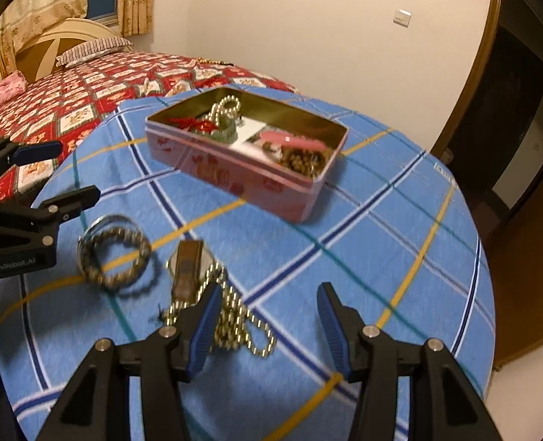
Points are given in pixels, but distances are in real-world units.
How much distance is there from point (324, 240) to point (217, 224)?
0.298ft

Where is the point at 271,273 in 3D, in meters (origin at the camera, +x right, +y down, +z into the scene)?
(0.000, 0.039, 0.163)

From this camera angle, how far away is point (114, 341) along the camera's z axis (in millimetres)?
103

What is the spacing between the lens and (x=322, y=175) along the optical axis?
0.175 meters

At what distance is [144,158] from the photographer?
0.227 m

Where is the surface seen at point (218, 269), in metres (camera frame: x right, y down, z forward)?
(-0.036, 0.034, 0.153)

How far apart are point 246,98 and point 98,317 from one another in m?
0.313

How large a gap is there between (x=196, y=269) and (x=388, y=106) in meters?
1.367

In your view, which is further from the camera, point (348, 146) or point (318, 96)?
point (318, 96)

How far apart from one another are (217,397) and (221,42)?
218.4cm

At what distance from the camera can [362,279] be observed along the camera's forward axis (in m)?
0.170

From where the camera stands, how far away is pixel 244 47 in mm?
1410

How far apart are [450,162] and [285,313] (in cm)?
232.8

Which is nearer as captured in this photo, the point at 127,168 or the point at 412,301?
the point at 412,301

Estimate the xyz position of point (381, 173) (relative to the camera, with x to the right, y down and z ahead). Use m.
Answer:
(0.148, -0.064, 0.280)

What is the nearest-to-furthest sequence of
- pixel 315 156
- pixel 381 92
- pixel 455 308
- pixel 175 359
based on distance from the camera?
pixel 175 359 → pixel 455 308 → pixel 315 156 → pixel 381 92

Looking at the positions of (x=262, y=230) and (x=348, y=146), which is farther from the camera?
(x=348, y=146)

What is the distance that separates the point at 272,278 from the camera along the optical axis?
0.526 feet

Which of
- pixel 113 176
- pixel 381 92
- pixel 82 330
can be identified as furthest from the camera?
pixel 381 92

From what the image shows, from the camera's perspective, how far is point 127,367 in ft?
0.188

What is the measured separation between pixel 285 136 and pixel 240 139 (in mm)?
74

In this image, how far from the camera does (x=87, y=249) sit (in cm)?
13.6

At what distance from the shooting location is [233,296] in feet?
0.461
